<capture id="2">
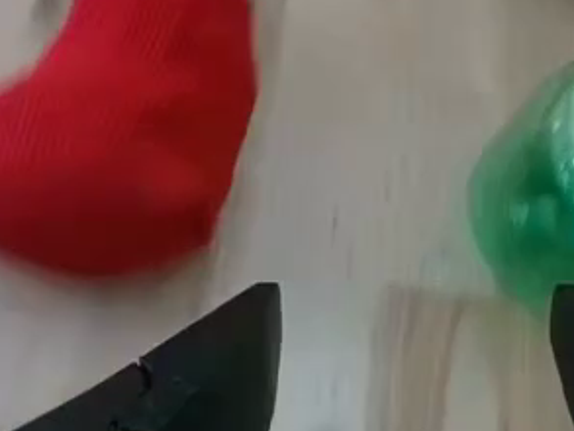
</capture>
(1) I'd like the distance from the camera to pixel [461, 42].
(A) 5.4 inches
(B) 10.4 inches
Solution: B
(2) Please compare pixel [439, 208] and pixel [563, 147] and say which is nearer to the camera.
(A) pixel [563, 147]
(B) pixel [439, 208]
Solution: A
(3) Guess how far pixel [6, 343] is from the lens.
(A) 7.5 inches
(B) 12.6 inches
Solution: A
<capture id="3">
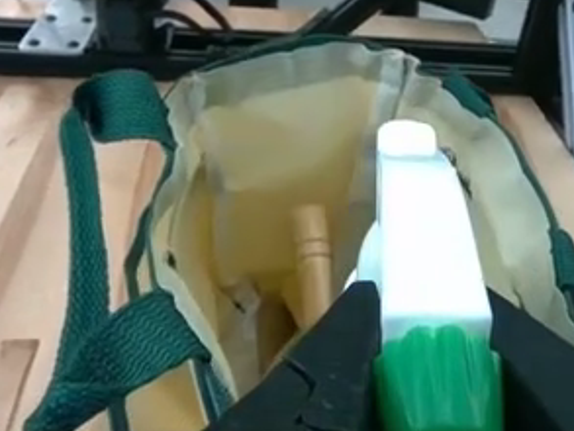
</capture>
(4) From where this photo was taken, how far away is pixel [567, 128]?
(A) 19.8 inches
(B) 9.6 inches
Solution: A
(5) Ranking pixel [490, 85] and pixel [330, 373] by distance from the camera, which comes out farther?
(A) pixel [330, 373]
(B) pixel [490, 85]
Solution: B
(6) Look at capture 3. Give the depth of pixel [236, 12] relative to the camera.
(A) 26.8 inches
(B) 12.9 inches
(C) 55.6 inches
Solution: A
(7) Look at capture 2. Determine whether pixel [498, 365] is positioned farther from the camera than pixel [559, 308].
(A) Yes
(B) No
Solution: A
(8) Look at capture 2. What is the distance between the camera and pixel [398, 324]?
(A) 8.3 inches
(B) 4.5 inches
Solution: A
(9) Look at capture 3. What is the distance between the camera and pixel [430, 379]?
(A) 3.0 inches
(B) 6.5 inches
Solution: A
